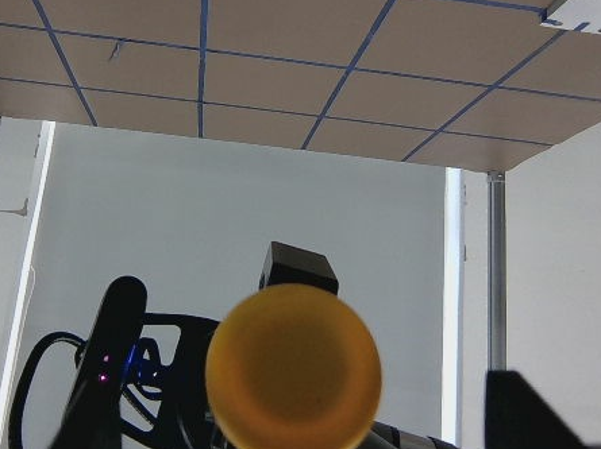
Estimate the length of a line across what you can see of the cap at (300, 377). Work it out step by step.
True size ≈ 4.7 cm
Edge pixels: (205, 377), (381, 377)
Size in pixels = 381 − 205 = 176 px
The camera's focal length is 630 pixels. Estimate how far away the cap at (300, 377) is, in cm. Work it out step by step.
Depth = focal length × true size / size in pixels = 630 × 4.7 / 176 = 16.8 cm
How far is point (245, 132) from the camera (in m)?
1.37
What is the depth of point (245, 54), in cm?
99.5
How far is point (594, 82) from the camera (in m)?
0.98
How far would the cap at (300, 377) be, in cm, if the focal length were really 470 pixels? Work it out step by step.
Depth = focal length × true size / size in pixels = 470 × 4.7 / 176 = 12.6 cm
